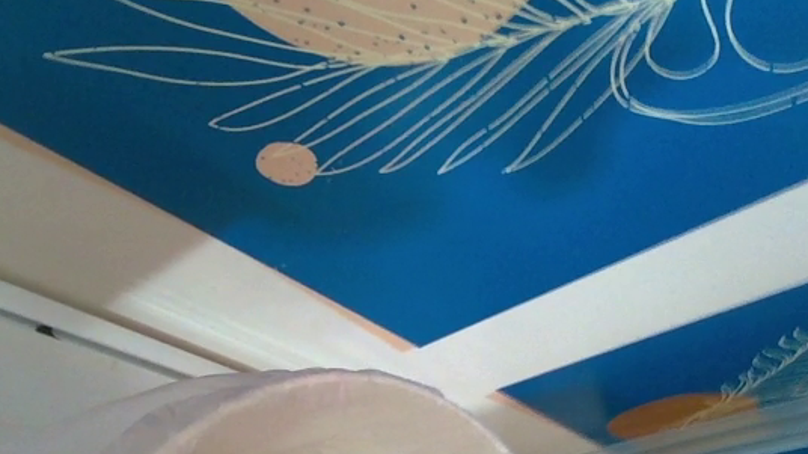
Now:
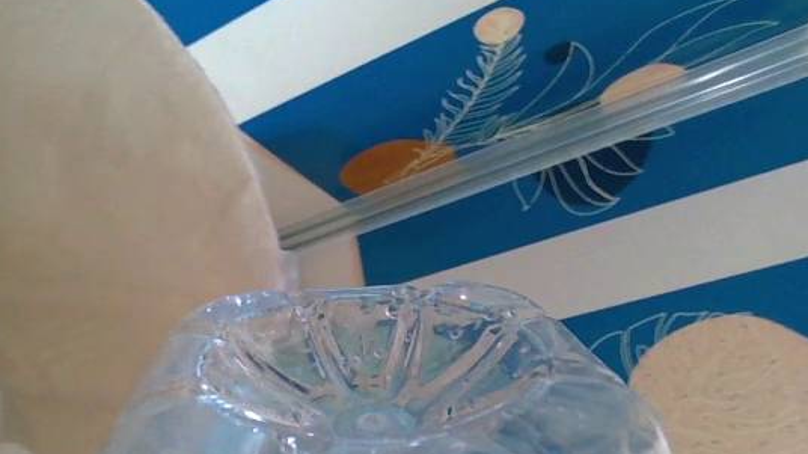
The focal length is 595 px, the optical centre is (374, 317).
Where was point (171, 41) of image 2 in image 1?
out of view
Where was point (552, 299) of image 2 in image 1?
out of view
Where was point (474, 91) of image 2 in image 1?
[798, 349]
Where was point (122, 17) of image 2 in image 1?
[444, 440]
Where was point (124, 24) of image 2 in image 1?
[444, 446]
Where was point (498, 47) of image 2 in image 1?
out of view
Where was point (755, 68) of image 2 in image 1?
out of view
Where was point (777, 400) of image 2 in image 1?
out of view
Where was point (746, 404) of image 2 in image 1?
out of view
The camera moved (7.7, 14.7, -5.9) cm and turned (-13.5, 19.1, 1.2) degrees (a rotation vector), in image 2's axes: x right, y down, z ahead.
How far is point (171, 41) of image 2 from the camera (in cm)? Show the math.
Match in image 1: out of view, so can't triangulate
Estimated depth ≈ 31.6 cm
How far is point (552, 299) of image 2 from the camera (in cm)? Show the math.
Match in image 1: out of view, so can't triangulate
Estimated depth ≈ 78.0 cm
